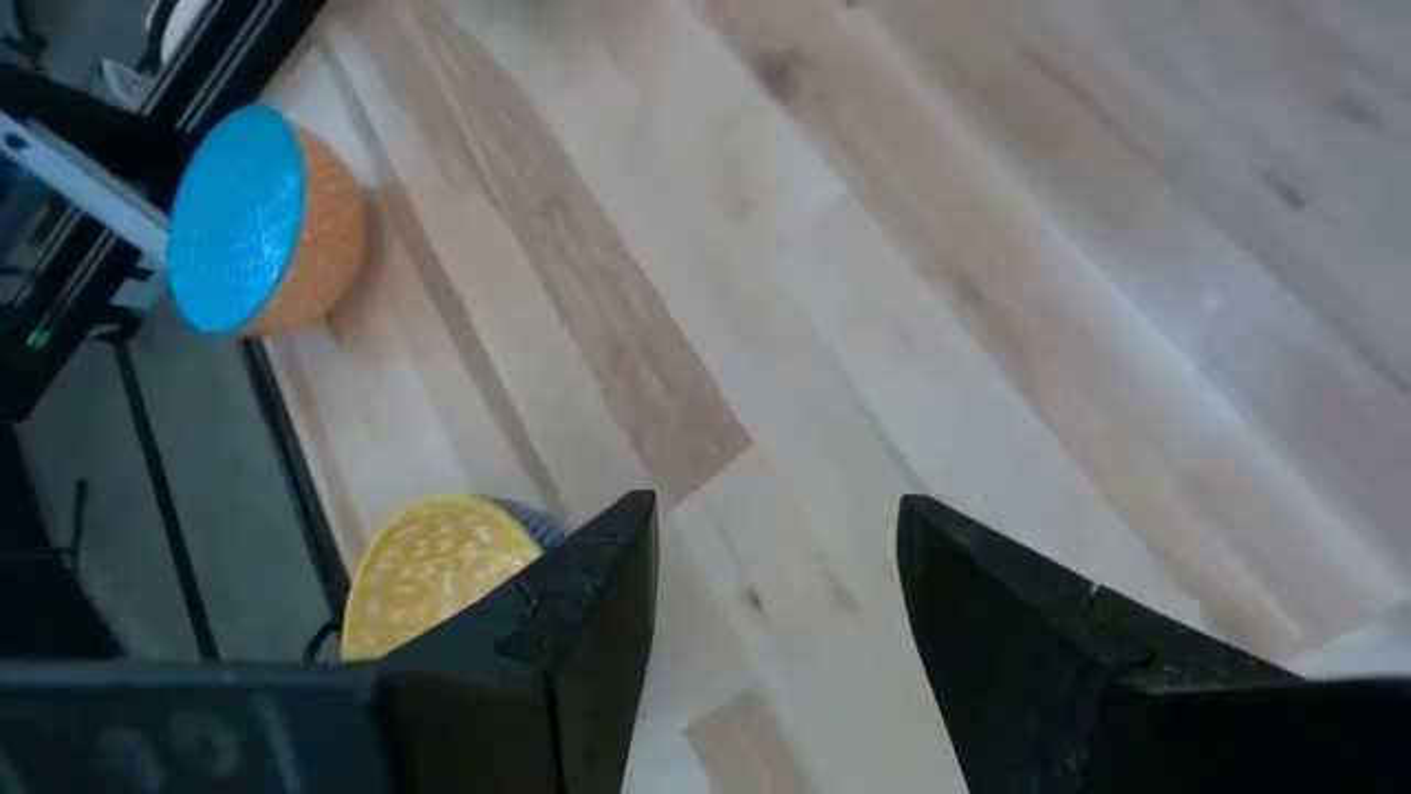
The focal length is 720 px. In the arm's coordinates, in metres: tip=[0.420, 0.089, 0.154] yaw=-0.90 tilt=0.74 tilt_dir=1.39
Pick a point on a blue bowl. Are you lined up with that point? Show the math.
Blue bowl: at (245, 204)
Spot straight below the gripper: (990, 524)
Error right in the image ≈ -0.363 m
Error up in the image ≈ 0.170 m
Image right, in the arm's axes = (cos(yaw), sin(yaw)) = (cos(-0.90), sin(-0.90)) = (0.622, -0.783)
Image up, in the arm's axes = (-sin(yaw), cos(yaw)) = (0.783, 0.622)
Move = error right × image right + error up × image up = -0.363 × (0.622, -0.783) + 0.170 × (0.783, 0.622) = (-0.093, 0.390) m
Goal = tip + move = (0.420, 0.089) + (-0.093, 0.390) = (0.327, 0.479) m
Length of the move = √((-0.093)² + 0.390²) = 0.401 m
Lined up (within 0.02 m)? 0.401 ≥ 0.02, so no
